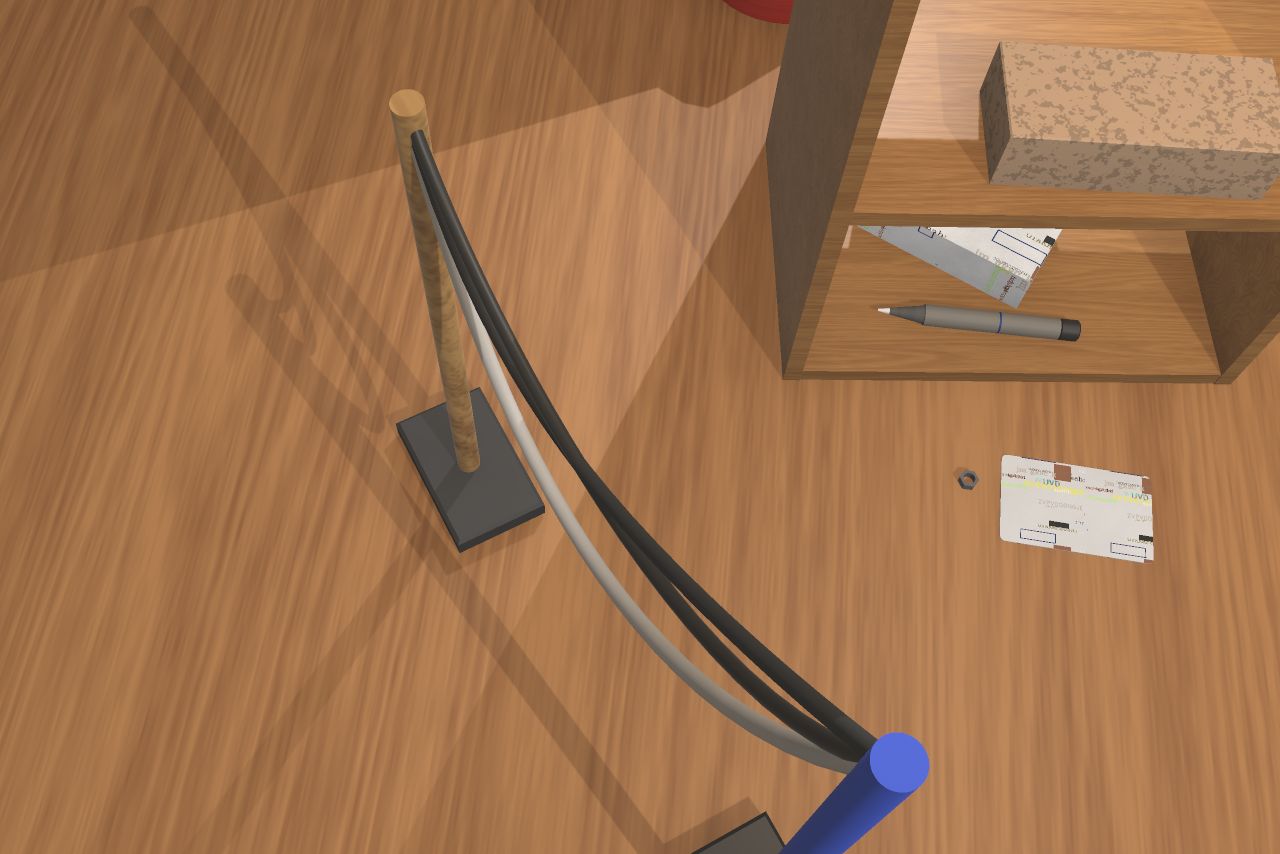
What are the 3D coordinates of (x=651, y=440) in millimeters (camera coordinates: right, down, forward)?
(7, 8, 739)

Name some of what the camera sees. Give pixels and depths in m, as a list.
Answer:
- nut (969, 475): 0.735 m
- marker (989, 321): 0.760 m

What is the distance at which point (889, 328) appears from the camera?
0.77m

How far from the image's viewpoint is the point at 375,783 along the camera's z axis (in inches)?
25.41

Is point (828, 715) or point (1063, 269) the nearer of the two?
point (828, 715)

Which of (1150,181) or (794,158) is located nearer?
(1150,181)

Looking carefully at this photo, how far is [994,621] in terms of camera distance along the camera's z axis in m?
0.70

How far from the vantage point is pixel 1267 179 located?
0.61 meters

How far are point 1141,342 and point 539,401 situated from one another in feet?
1.52

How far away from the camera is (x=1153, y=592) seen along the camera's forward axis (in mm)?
710

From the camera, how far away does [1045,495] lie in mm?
733

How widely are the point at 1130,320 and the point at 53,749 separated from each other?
64.5 centimetres

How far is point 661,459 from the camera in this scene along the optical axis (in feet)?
2.41

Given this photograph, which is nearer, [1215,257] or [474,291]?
[474,291]

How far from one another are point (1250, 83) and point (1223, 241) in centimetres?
16.5

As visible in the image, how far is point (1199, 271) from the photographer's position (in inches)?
31.17

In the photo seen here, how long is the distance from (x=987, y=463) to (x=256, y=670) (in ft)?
1.37

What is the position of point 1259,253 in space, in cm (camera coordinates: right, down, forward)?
(34.6, -9.7, 72.2)
